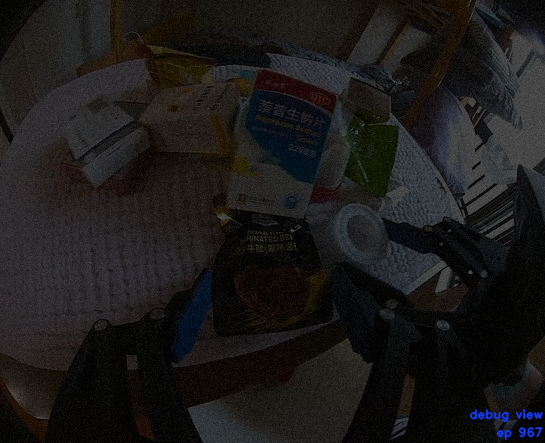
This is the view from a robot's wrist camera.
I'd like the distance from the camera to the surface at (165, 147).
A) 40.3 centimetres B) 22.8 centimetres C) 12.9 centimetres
C
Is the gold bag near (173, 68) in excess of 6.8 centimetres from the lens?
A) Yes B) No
A
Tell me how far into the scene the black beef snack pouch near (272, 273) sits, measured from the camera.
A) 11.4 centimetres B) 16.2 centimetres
A
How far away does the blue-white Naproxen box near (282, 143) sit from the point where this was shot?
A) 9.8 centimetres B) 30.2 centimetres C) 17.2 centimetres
A
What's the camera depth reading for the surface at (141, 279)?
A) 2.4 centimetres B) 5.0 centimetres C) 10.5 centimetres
C
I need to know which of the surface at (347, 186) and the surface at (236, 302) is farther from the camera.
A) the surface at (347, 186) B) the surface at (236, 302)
A
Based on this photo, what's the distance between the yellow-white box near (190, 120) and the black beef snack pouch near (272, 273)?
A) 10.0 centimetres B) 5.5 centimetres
A
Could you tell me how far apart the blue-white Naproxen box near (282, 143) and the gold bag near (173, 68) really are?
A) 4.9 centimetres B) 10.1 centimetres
B
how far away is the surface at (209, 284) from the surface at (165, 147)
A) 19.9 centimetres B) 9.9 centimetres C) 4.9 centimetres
B
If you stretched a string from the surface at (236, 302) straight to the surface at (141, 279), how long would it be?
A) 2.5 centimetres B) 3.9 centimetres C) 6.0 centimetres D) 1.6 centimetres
C
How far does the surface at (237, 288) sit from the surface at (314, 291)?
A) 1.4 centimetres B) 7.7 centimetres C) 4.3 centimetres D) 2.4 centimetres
C
